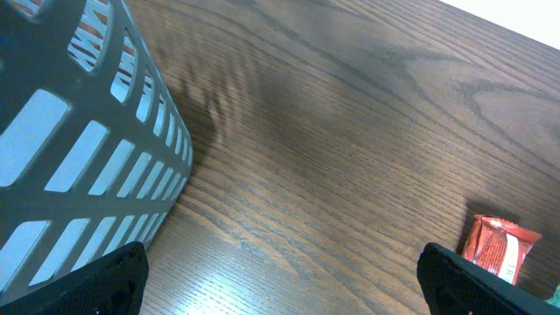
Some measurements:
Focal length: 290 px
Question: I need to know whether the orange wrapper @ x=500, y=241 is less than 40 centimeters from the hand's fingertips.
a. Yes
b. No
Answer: a

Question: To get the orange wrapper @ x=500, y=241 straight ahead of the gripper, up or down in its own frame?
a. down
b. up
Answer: a

